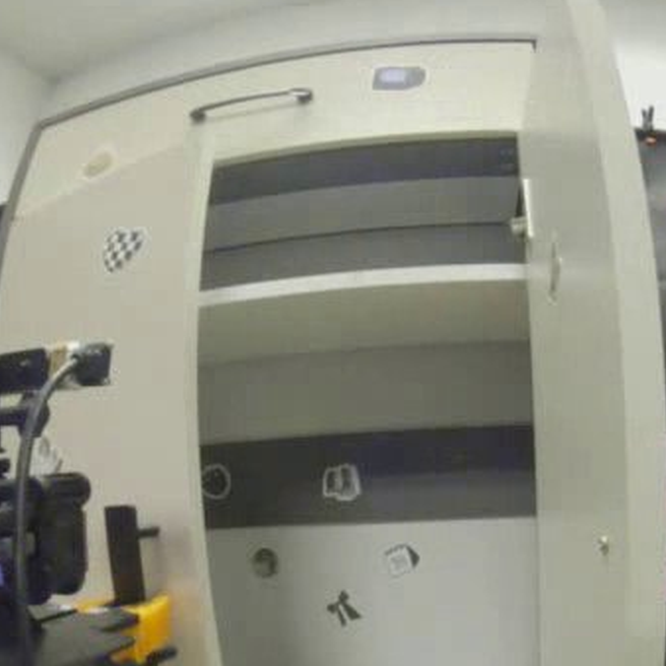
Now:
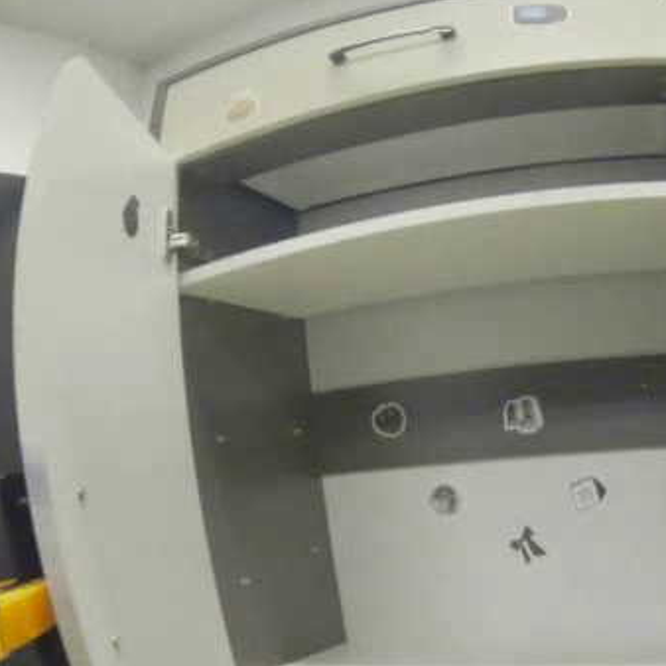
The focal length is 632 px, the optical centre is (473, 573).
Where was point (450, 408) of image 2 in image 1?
[273, 473]
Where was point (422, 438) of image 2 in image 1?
[245, 501]
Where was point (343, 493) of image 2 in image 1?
hidden
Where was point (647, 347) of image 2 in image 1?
[468, 419]
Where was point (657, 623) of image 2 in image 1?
out of view
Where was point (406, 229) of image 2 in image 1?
[228, 307]
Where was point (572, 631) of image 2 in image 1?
out of view
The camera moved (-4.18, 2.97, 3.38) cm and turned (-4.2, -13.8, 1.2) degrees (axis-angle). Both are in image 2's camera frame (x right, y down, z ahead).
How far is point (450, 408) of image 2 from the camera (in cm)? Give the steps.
Match in image 1: (273, 473)
Lens distortion: too large to triangulate
Depth by eye ≈ 73.2 cm
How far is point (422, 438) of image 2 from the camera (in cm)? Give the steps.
Match in image 1: (245, 501)
Lens distortion: too large to triangulate
Depth by eye ≈ 75.0 cm
